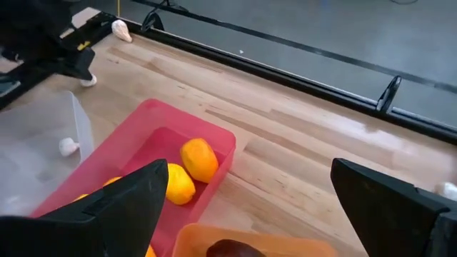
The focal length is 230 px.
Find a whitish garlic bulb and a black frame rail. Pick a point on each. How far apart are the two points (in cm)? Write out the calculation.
Whitish garlic bulb: at (119, 28), depth ≈ 61.3 cm
Black frame rail: at (96, 29), depth ≈ 65.4 cm
Gap across the image ≈ 8.9 cm
Depth gap = 65.4 − 61.3 = 4.1 cm
Total distance = √(gap across the image² + depth gap²) = √(8.9² + 4.1²) = 9.8 cm
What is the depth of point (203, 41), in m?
2.173
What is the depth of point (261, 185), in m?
0.377
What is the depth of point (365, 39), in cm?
204.8
